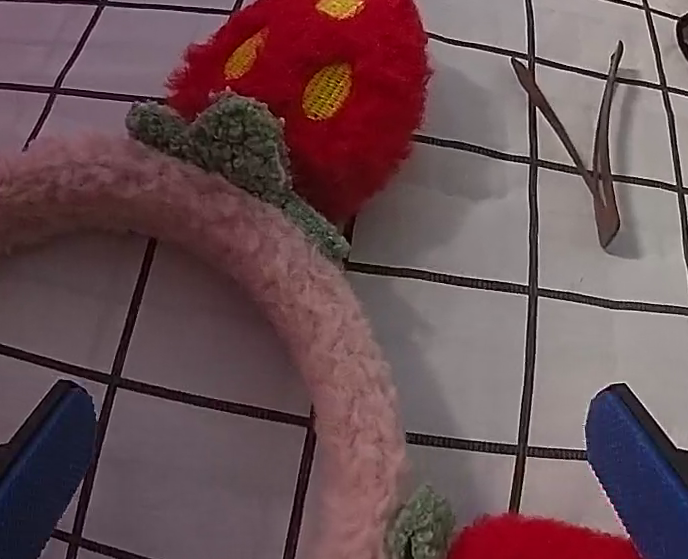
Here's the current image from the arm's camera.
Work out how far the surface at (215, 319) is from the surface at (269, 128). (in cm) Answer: 4.9 centimeters
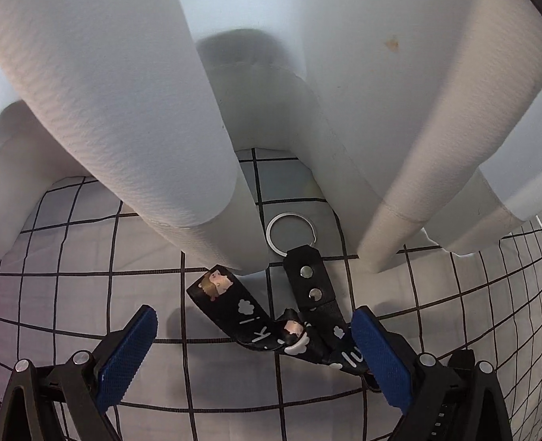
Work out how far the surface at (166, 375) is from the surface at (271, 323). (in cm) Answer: 6.5 centimeters
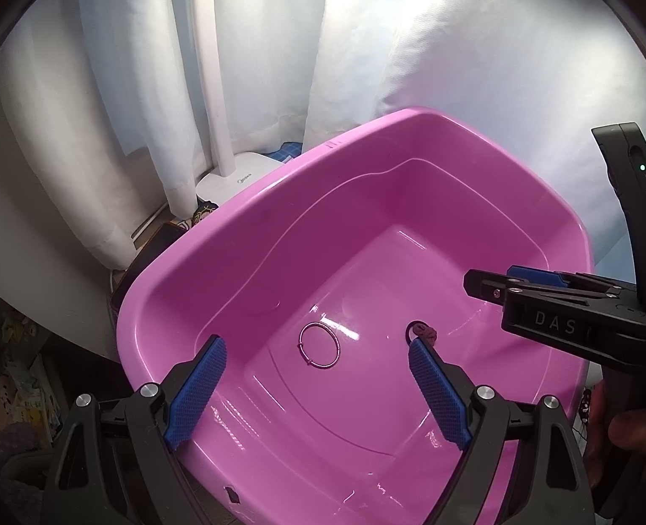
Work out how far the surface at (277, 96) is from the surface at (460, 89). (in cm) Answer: 28.3 centimeters
